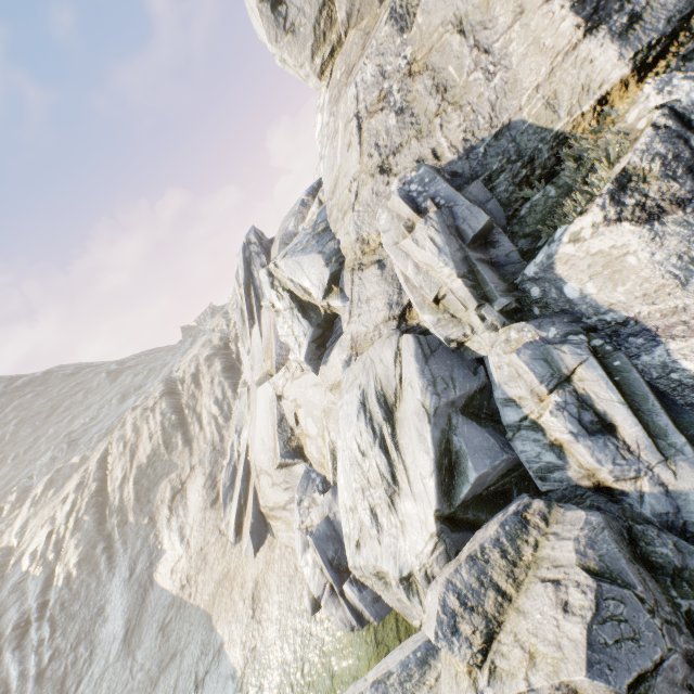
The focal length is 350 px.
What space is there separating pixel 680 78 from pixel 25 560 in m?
45.9

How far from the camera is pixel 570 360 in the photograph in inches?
224

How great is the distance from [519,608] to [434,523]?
1.93 m

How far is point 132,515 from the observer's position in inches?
1019

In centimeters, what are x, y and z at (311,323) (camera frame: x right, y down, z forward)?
(-129, -85, 1266)

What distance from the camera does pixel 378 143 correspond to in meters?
10.2

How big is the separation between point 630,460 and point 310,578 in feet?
33.7

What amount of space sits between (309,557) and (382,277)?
9.68m

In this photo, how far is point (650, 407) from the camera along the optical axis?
5164mm

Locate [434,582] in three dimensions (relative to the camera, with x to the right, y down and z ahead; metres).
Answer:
(1.46, 3.95, 5.81)

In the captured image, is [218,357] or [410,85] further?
[218,357]

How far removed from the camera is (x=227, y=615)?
1503 centimetres

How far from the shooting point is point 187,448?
2791cm

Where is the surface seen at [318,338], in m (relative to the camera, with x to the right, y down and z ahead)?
(-1.05, -0.30, 12.73)

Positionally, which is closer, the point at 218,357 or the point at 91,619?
the point at 91,619

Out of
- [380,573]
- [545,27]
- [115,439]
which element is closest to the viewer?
[545,27]

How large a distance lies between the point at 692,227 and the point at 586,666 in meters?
5.64

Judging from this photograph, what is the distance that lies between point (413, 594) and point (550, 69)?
10.4m

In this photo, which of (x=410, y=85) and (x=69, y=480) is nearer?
(x=410, y=85)

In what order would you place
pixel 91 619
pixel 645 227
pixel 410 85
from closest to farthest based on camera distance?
pixel 645 227 → pixel 410 85 → pixel 91 619

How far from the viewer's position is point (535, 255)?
6707mm

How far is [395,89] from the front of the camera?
9.74m

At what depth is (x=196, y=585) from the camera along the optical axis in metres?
18.0
